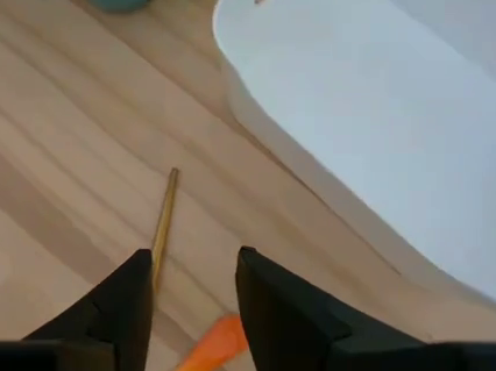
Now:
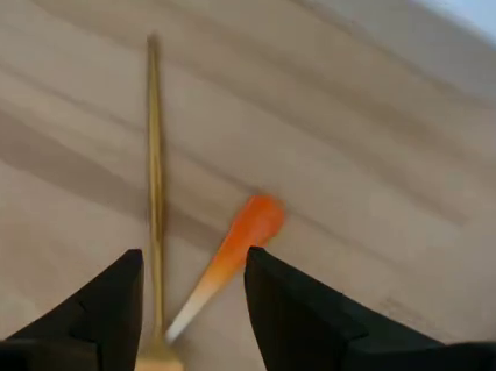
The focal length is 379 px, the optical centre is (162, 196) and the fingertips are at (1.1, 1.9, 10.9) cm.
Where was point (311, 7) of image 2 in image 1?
[299, 180]
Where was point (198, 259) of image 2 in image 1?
[170, 360]
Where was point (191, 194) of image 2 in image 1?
[176, 301]
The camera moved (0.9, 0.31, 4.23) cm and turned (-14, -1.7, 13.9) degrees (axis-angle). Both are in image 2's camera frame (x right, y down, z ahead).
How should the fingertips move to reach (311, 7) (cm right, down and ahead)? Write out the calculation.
Match in image 1: (299, 180)
Lens distortion: small
Corrected for the turn = (299, 180) rotated by (14, 1.7, -13.9) degrees = (299, 48)
Disparity in y = 48 - 7 = 41 px
Pixels from centre = 48 - 196 = -148 px
Depth = (focal length × move down - pixels from centre × move ahead) / disparity = (379 × 0.31 - (-148) × 4.23) / 41 = (117.49 - (-626.04)) / 41 = 743.53 / 41 = 18.1 cm
Right of the camera = (x - centre x) × depth / focal length = (311 - 162) × 18.1 / 379 = 7.1 cm
Down from the camera = (y - centre y) × depth / focal length = (7 - 196) × 18.1 / 379 = -9.0 cm
Offset = (right, down, depth) - fingertips = (7.1, -9.0, 18.1) - (1.1, 1.9, 10.9) = (6.0, -10.9, 7.2) cm
Would closing now pinch that exact spot? no
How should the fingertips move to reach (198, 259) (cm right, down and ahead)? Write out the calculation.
Match in image 1: (170, 360)
Lens distortion: small
Corrected for the turn = (170, 360) rotated by (14, 1.7, -13.9) degrees = (206, 252)
Disparity in x = 206 - 198 = 8 px, too small to triangulate
Estimated depth ≈ 20.0 cm
Right of the camera = (x - centre x) × depth / focal length = (198 - 162) × 20.0 / 379 = 1.9 cm
Down from the camera = (y - centre y) × depth / focal length = (259 - 196) × 20.0 / 379 = 3.3 cm
Offset = (right, down, depth) - fingertips = (1.9, 3.3, 20.0) - (1.1, 1.9, 10.9) = (0.8, 1.4, 9.1) cm
Would closing now pinch that exact spot? no
